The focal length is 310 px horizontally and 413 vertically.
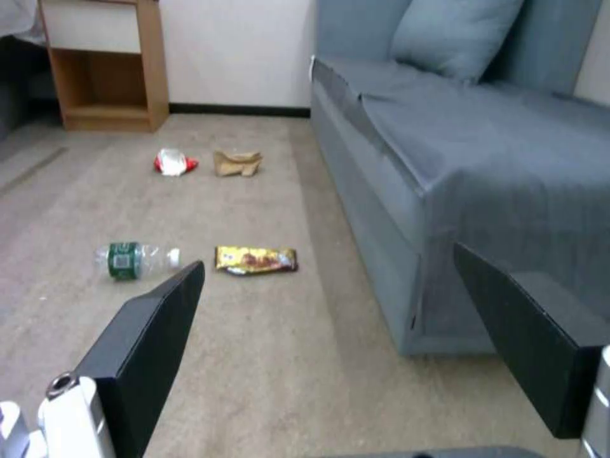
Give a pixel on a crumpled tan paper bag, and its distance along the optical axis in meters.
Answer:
(237,163), 1.195 meters

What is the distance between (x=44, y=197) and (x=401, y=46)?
1.46m

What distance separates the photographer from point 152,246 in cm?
81.9

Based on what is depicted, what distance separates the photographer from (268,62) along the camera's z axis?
1.77m

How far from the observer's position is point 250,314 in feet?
2.15

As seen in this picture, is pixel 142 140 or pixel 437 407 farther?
pixel 142 140

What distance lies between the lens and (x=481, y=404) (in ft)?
1.73

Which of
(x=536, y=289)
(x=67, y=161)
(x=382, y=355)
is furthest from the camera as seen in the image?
(x=67, y=161)

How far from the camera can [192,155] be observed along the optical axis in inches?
52.33

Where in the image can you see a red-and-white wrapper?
(172, 161)

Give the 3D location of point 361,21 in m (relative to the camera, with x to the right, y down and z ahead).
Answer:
(0.286, -0.773, 1.577)

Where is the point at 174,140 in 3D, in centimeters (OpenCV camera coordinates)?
(-60.8, -29.9, 145.3)

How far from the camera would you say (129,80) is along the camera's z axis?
1.68m

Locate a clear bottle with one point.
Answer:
(134, 258)

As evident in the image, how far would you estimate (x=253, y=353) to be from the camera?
580 mm

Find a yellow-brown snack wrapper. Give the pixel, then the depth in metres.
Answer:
(256, 260), 0.775 metres

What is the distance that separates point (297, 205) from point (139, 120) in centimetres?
95.2

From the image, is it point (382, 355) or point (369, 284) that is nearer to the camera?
point (382, 355)

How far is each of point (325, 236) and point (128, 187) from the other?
0.69 meters

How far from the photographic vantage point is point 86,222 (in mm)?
882

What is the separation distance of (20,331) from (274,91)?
149.6 centimetres
